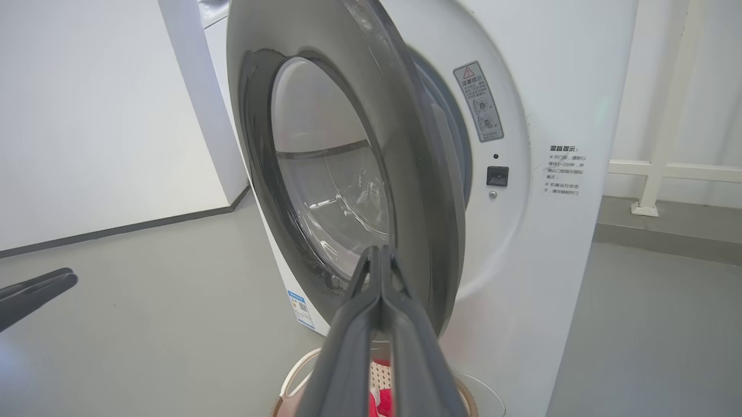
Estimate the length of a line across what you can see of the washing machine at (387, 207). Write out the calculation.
Real size ≈ 48.0 cm
Endpoints: (259, 207), (598, 207)
Apparent size = 598 - 259 = 339 px
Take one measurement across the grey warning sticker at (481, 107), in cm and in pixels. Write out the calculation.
Real size ≈ 7.9 cm
Endpoints: (465, 65), (494, 139)
Apparent size = √((494 - 465)² + (139 - 65)²) = 79 px
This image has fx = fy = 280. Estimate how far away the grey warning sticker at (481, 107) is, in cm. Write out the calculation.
Depth = focal length × real size / apparent size = 280 × 7.9 / 79 = 28.0 cm
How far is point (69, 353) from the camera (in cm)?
74.2
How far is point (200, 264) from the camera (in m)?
1.121
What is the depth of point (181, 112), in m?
1.313
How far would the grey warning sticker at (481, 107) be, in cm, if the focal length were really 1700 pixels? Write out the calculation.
Depth = focal length × real size / apparent size = 1700 × 7.9 / 79 = 170.0 cm
